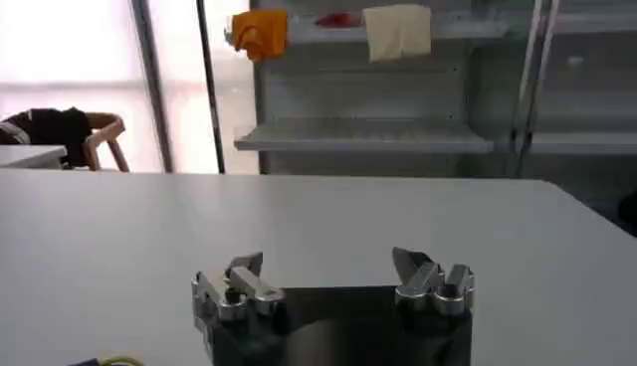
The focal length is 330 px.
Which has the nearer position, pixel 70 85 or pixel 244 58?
pixel 244 58

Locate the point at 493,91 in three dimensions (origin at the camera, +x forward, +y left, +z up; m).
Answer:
(1.212, -0.633, 0.360)

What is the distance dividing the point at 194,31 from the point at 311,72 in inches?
28.73

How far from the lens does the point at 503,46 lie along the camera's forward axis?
43.73 inches

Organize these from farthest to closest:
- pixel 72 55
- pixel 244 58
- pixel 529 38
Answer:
pixel 72 55
pixel 244 58
pixel 529 38

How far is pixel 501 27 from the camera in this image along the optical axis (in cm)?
99.8

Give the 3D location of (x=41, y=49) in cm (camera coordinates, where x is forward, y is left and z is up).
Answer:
(188.2, 162.1, 80.8)

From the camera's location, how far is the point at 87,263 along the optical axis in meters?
0.385

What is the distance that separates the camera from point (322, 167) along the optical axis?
156.9 cm

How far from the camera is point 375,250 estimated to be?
0.395 m

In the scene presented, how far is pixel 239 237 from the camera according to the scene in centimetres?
43.2

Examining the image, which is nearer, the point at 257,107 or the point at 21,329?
the point at 21,329

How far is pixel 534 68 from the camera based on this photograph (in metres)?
0.908

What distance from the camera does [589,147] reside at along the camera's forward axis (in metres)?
1.063

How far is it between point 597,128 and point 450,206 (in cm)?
132.2

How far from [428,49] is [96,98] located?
1923 millimetres

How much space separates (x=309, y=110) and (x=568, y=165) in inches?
45.52

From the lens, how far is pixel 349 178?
63.4 centimetres

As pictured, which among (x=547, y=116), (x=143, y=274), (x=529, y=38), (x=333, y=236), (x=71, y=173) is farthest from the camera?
(x=547, y=116)

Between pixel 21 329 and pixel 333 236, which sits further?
pixel 333 236

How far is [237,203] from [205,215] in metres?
0.058

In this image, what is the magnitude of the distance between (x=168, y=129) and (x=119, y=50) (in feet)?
1.619

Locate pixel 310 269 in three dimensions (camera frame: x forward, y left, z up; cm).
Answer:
(36.4, 1.4, -8.8)
